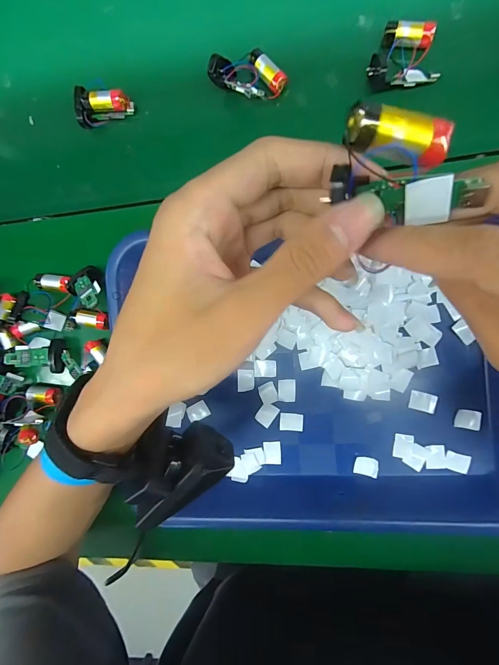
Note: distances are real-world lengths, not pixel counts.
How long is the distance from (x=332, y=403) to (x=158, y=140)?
0.950ft

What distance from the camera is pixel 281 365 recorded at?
0.292 m

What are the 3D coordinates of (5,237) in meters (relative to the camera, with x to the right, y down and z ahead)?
(-0.266, -0.103, 0.359)

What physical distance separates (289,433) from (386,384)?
0.307ft

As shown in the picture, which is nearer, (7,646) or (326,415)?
(7,646)

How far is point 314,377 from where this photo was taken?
287mm

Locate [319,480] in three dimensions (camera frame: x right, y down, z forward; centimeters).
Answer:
(6.2, 13.1, 29.3)

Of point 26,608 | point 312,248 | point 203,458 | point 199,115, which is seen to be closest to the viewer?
point 312,248

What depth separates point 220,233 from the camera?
0.423ft

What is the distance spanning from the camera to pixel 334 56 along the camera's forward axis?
283mm

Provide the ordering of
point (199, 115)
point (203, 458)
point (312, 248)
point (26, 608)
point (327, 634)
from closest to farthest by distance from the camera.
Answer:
point (312, 248)
point (203, 458)
point (26, 608)
point (327, 634)
point (199, 115)

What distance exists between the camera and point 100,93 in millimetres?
296

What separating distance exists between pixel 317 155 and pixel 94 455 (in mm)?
168

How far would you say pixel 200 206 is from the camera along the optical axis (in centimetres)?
12.0

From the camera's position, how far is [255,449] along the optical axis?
29.8 centimetres

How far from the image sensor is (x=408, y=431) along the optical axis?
10.96 inches

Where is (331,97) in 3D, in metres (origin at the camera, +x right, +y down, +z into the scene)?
(0.071, -0.204, 0.285)

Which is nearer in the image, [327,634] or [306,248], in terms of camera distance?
[306,248]

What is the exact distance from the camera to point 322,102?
28.8 centimetres

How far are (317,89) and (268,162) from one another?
224mm

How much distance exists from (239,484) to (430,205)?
262 mm

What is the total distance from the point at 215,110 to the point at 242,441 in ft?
1.002

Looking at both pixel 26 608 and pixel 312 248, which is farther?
pixel 26 608
